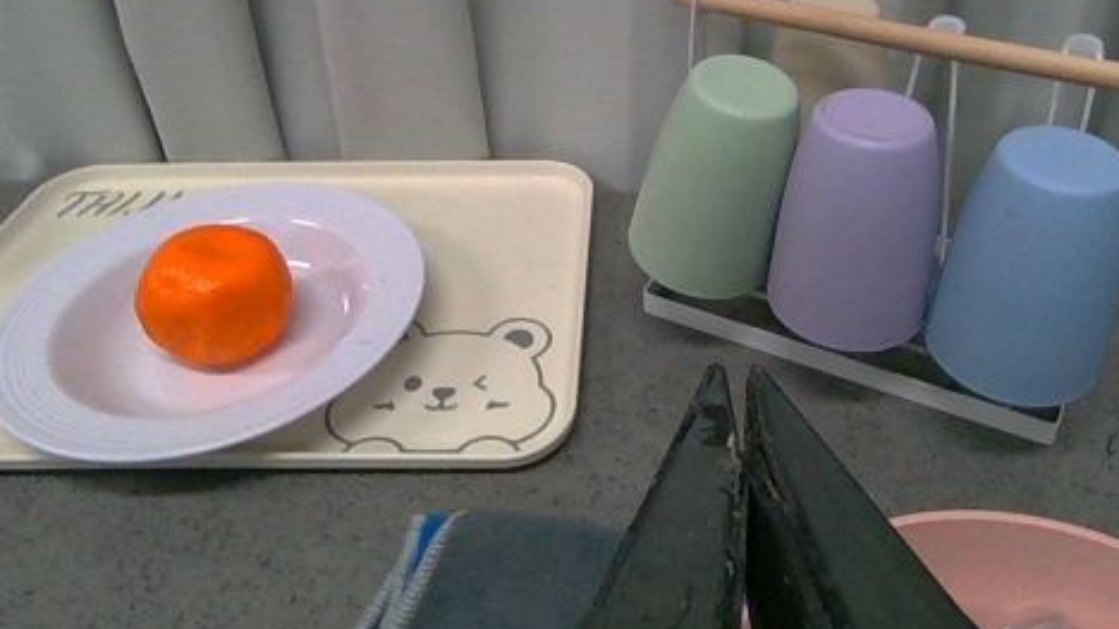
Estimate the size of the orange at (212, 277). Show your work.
Actual span: about 7.5 cm
Endpoints: (212, 226), (212, 367)
Span in the image = 367 - 226 = 141 px
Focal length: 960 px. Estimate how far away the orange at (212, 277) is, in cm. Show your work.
Distance from the camera = focal length * actual span / span in the image = 960 * 7.5 / 141 = 51.1 cm
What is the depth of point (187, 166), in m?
0.68
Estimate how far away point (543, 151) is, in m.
0.69
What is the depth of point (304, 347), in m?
0.52
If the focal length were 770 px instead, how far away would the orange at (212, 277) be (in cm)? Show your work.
Distance from the camera = focal length * actual span / span in the image = 770 * 7.5 / 141 = 41.0 cm
